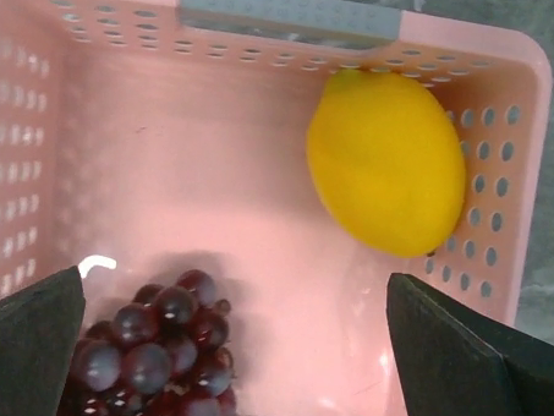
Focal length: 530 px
How far off is the grapes near [148, 379] from whoever took this picture? Measure in cm.
21.1 centimetres
How far off is the yellow fruit near [389, 164] from whoever took this picture? Measure in cm.
22.1 centimetres
How far off is the spot at pixel [484, 80] from whoever took this picture? Measure in cm.
23.0 centimetres
How far off is the spot at pixel [547, 258] from whoever took this picture? Measure in cm.
31.6 centimetres
How far off is the basket near [21, 170] from whoever took this picture? Measure in cm.
20.9 centimetres
How far off is the spot at pixel [477, 295] from whoever took this picture? Measure in cm.
23.4 centimetres
Can you measure the spot at pixel [72, 124] to the spot at pixel [146, 327]? Measure in cm.
10.5 centimetres
How far does the basket near [21, 170] sit from the yellow fruit near [389, 164]? Measure in cm.
15.0 centimetres
